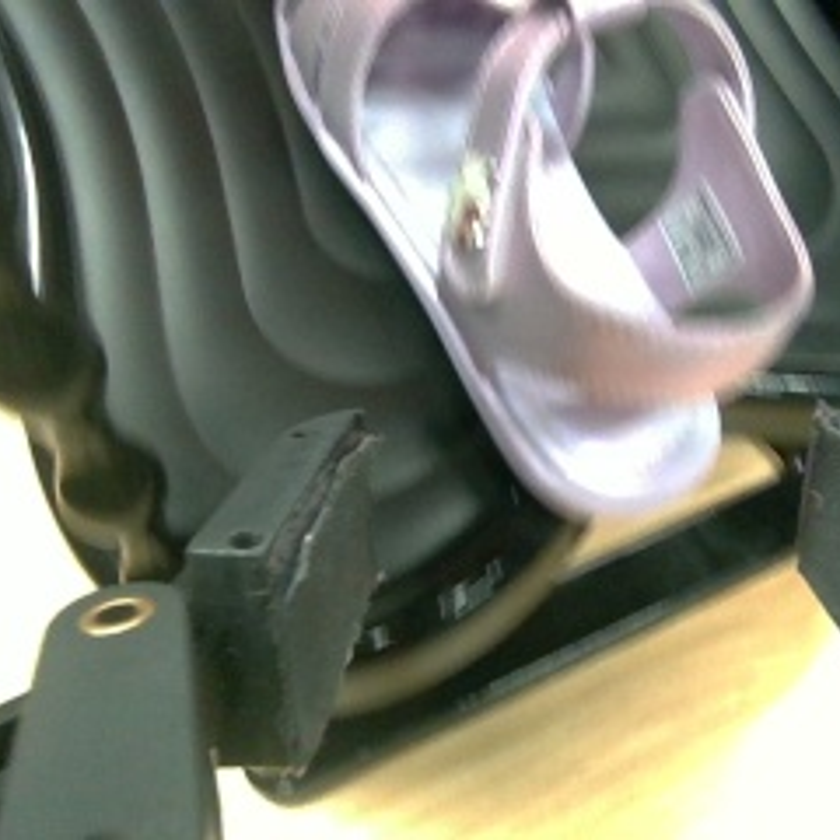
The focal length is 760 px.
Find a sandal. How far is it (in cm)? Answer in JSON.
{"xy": [603, 327], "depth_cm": 12.2}
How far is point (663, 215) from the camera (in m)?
0.174
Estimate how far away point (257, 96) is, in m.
0.197
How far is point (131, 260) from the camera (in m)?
0.176
